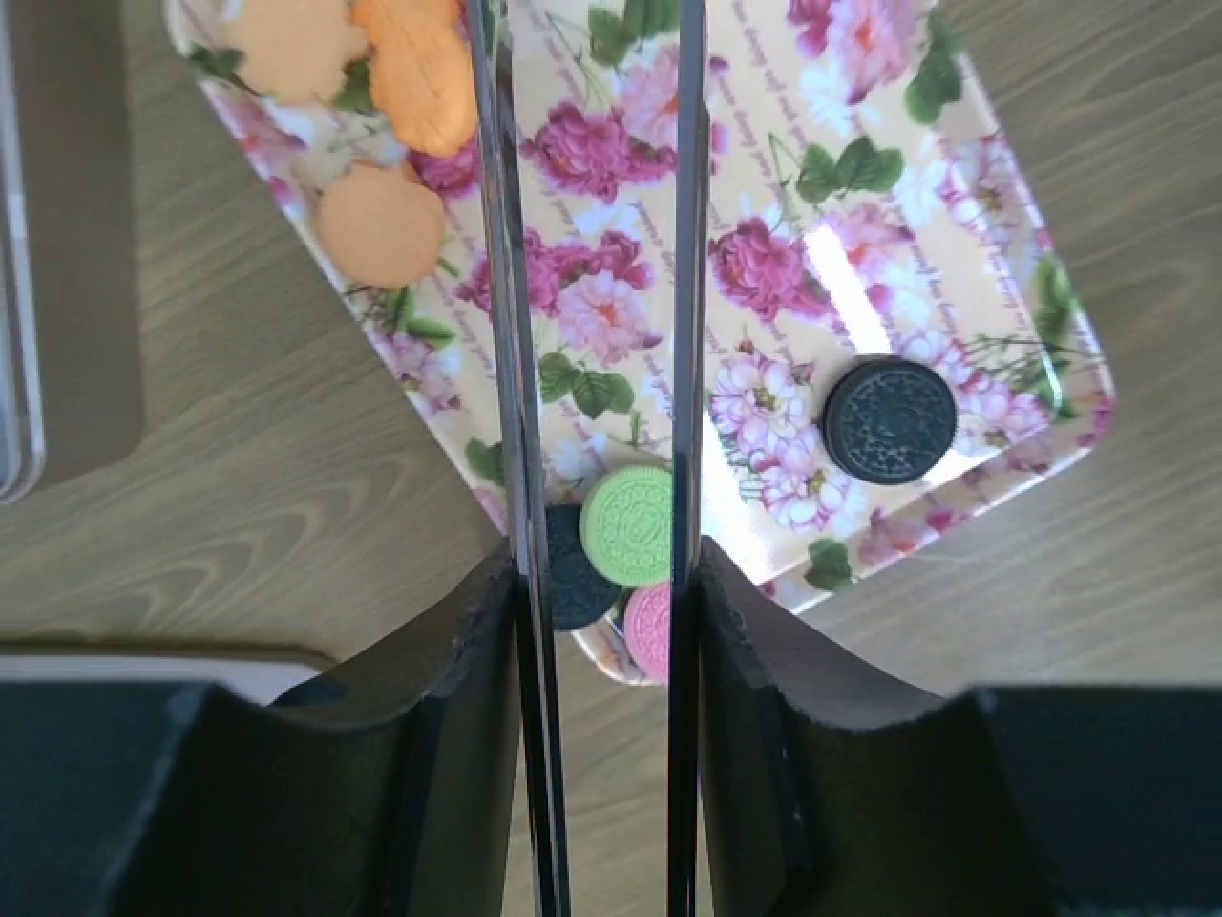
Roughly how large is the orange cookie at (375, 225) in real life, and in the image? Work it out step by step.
Actual span ~ 4.1 cm
Endpoints: (320, 214), (441, 238)
Apparent span = sqrt((441 - 320)**2 + (238 - 214)**2) = 123 px
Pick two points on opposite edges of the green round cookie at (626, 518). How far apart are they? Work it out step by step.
Actual span ~ 4.2 cm
Endpoints: (626, 469), (626, 585)
Apparent span = 585 - 469 = 116 px
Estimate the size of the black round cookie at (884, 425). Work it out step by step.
Actual span ~ 4.6 cm
Endpoints: (842, 468), (937, 373)
Apparent span = sqrt((937 - 842)**2 + (468 - 373)**2) = 134 px
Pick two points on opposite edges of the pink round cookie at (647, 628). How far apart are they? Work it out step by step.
Actual span ~ 3.2 cm
Endpoints: (647, 587), (647, 673)
Apparent span = 673 - 587 = 86 px
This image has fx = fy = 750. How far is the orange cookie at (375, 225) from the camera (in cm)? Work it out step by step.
Depth = focal length * actual span / apparent span = 750 * 4.1 / 123 = 25.0 cm
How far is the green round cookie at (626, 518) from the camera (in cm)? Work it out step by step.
Depth = focal length * actual span / apparent span = 750 * 4.2 / 116 = 27.2 cm
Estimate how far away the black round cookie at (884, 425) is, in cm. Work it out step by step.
Depth = focal length * actual span / apparent span = 750 * 4.6 / 134 = 25.7 cm
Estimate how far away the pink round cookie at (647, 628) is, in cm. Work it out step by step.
Depth = focal length * actual span / apparent span = 750 * 3.2 / 86 = 27.9 cm
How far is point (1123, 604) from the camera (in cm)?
29.7
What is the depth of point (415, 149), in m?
0.255
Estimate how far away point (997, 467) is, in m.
0.276
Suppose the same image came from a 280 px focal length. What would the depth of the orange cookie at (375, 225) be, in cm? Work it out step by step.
Depth = focal length * actual span / apparent span = 280 * 4.1 / 123 = 9.3 cm
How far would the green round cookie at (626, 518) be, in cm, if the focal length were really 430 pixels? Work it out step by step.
Depth = focal length * actual span / apparent span = 430 * 4.2 / 116 = 15.6 cm
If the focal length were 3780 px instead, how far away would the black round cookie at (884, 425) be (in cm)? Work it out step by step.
Depth = focal length * actual span / apparent span = 3780 * 4.6 / 134 = 129.8 cm
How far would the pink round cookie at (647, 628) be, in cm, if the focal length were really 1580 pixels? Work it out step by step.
Depth = focal length * actual span / apparent span = 1580 * 3.2 / 86 = 58.8 cm
